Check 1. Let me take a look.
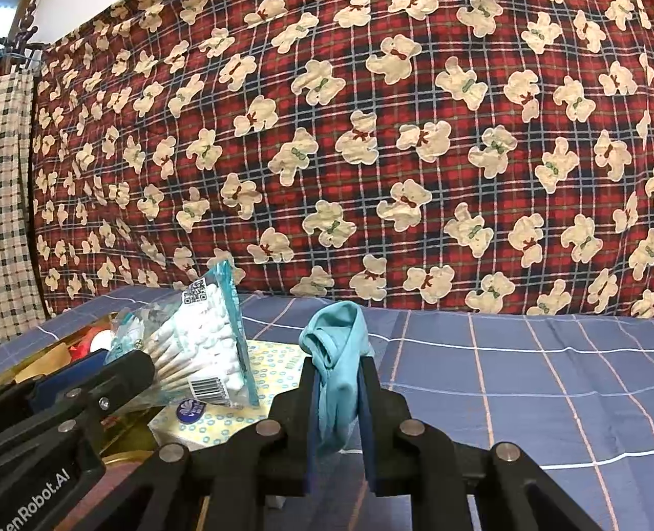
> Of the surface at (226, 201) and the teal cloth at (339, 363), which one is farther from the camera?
The surface at (226, 201).
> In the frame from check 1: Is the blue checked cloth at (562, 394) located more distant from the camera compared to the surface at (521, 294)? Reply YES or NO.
NO.
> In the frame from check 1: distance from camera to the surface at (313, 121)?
0.400 metres.
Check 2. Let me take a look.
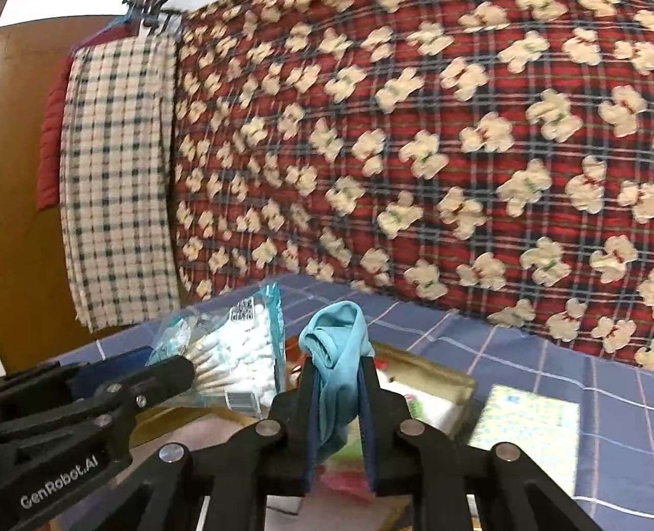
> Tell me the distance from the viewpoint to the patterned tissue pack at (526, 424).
0.183 metres.
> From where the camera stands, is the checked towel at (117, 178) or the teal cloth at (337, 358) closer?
The teal cloth.
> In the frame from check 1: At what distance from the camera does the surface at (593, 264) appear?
0.346 metres.
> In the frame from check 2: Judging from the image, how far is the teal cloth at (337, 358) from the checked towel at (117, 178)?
0.991 metres.
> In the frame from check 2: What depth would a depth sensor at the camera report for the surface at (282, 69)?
0.556 metres.
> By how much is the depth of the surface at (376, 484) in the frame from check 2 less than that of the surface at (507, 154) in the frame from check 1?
0.294 metres.
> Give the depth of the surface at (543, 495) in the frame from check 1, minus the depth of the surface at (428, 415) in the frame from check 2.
-0.221 metres.
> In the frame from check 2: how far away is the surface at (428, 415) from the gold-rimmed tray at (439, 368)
0.047 metres.
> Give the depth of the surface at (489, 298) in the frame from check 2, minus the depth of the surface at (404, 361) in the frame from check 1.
0.119 metres.
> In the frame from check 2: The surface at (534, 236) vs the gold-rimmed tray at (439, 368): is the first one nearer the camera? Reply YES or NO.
NO.
